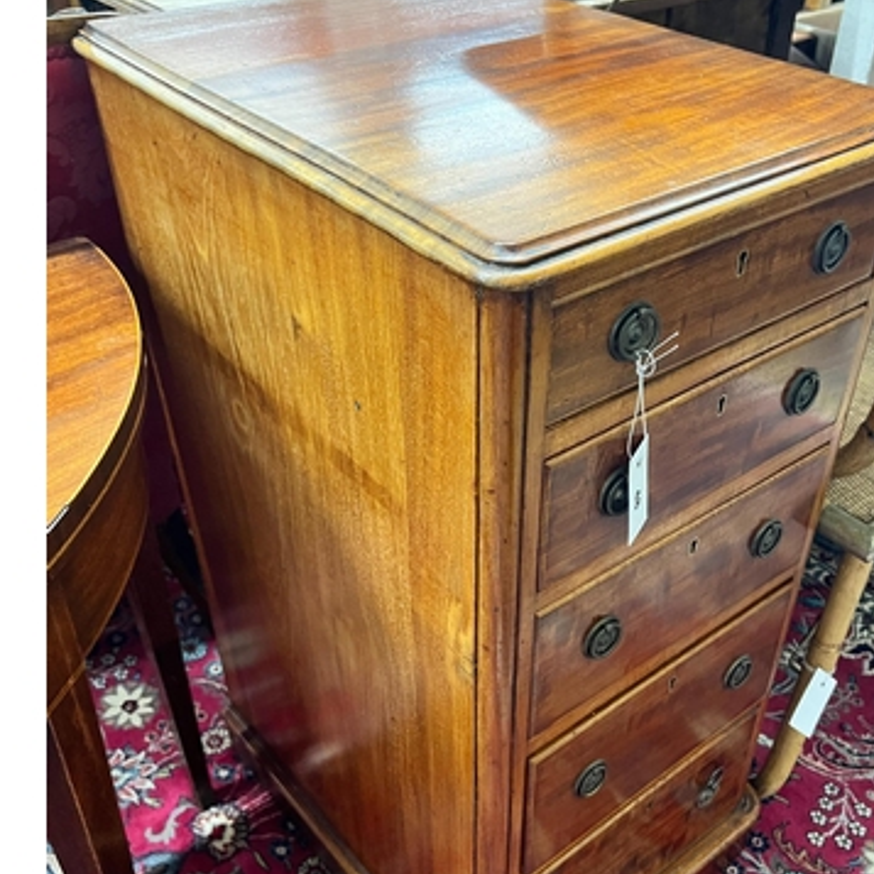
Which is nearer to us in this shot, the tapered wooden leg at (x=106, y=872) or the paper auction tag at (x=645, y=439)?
paper auction tag

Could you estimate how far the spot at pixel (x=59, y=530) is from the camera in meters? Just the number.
1.16

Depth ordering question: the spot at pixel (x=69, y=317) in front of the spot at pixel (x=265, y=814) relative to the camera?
yes

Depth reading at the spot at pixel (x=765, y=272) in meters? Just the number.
1.24

